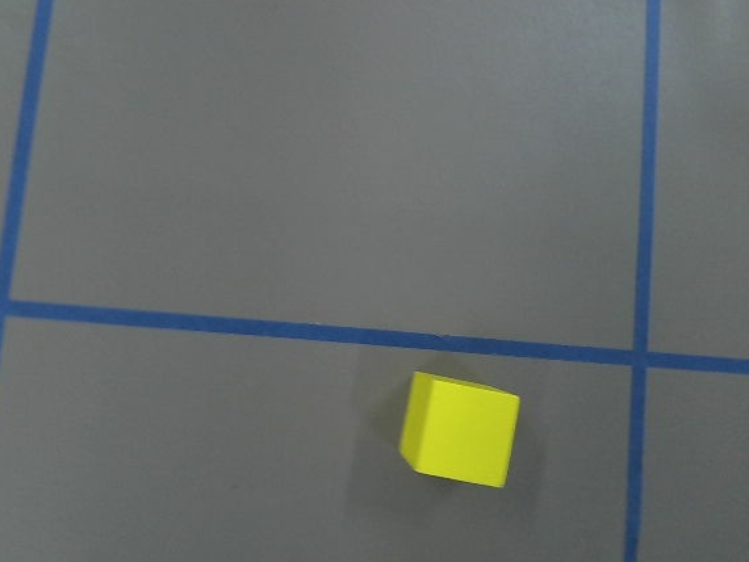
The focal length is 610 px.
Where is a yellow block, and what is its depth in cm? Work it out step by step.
Pixel: (457, 433)
Edge pixels: (404, 419), (513, 440)
Apparent span = sqrt((513 - 404)^2 + (440 - 419)^2) = 111 px
Physical span: about 6.4 cm
Distance = focal length * physical span / apparent span = 610 * 6.4 / 111 = 35.2 cm
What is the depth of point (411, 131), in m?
0.40
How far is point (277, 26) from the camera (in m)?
0.39
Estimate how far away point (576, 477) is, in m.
0.39
